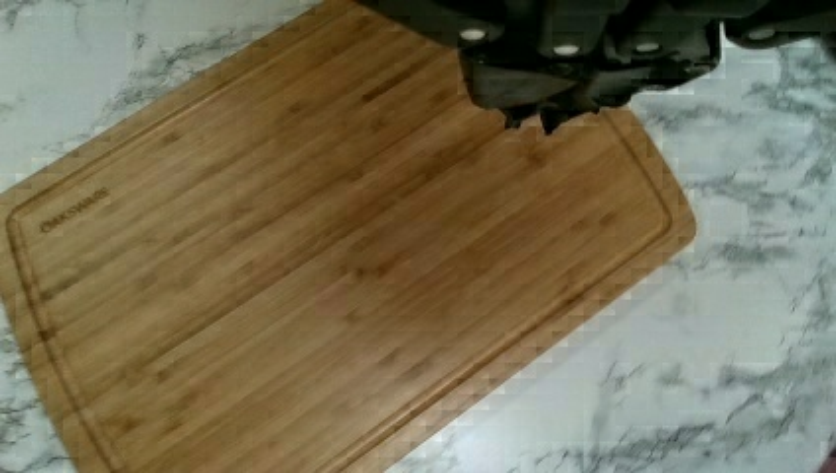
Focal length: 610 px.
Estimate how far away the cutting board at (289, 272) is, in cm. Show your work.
Actual size ≈ 36.2 cm
Opposite edges: (51, 416), (533, 126)
Size in pixels = √((533 - 51)² + (416 - 126)²) = 563 px
Depth = focal length · actual size / size in pixels = 610 · 36.2 / 563 = 39.2 cm
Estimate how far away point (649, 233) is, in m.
0.41
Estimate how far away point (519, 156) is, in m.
0.42
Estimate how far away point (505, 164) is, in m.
0.42
